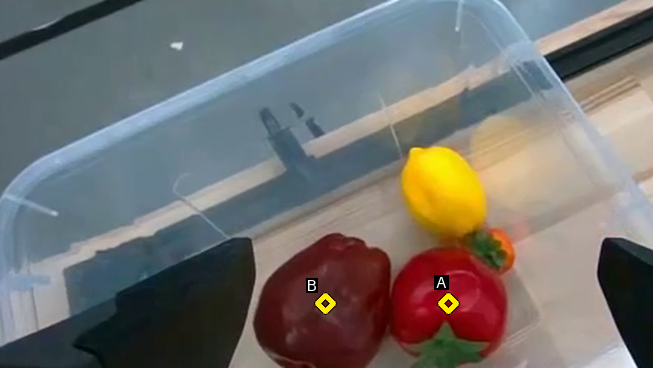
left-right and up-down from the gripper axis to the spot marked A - right by 22 millimetres, down by 96 millimetres
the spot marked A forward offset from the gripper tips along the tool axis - 122 millimetres
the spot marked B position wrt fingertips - left by 46 millimetres, down by 97 millimetres, forward by 125 millimetres
